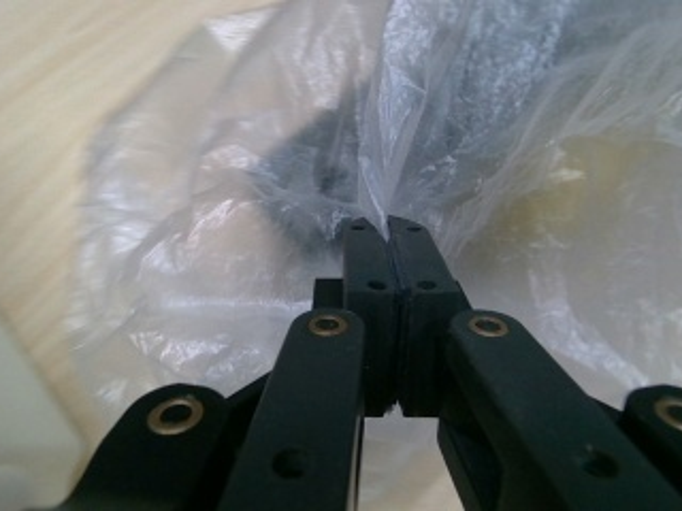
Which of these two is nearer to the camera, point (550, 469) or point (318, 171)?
point (550, 469)

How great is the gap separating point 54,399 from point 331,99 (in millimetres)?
160

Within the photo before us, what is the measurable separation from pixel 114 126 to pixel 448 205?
0.157m

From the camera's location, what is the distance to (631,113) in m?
0.184

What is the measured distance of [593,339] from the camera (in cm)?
16.4

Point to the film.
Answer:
[399, 160]

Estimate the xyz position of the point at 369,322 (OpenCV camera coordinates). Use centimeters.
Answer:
(0.5, 1.2, 8.3)

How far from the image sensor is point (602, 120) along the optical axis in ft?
0.610

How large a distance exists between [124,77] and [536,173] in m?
0.195

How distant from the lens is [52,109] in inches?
8.72

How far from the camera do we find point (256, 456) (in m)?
0.051

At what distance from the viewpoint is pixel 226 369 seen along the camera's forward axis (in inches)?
6.63

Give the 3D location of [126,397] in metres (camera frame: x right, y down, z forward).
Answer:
(-0.078, 0.052, 0.170)

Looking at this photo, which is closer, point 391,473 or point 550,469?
point 550,469

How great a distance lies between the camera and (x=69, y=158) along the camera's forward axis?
211 millimetres

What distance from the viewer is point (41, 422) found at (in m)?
0.151

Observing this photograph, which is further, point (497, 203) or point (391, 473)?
point (497, 203)

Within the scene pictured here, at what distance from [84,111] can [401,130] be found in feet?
0.502
